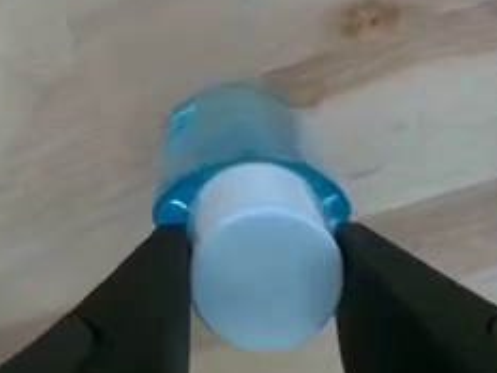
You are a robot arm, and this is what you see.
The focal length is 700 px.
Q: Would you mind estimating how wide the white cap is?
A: approx. 0.020 m
